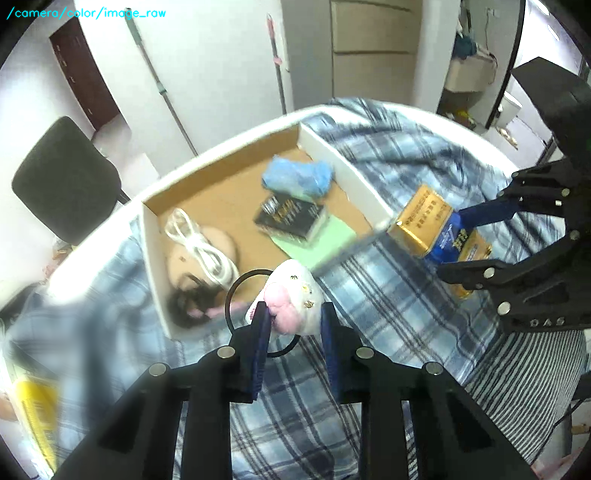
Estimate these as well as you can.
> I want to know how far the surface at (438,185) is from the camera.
11.1 inches
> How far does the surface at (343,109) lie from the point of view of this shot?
15.6 inches
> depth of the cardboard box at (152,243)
9.2 inches
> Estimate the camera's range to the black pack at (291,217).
9.1 inches
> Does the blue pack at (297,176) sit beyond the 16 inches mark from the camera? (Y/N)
N
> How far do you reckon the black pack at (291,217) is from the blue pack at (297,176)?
2.3 inches
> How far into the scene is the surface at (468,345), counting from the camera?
6.8 inches
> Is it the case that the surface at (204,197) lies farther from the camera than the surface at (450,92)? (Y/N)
N
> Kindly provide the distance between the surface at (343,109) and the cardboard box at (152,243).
15.8 inches
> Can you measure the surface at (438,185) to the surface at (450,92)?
81.2 inches
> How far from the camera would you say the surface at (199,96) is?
39.5 inches
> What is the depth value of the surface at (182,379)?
2.5 inches
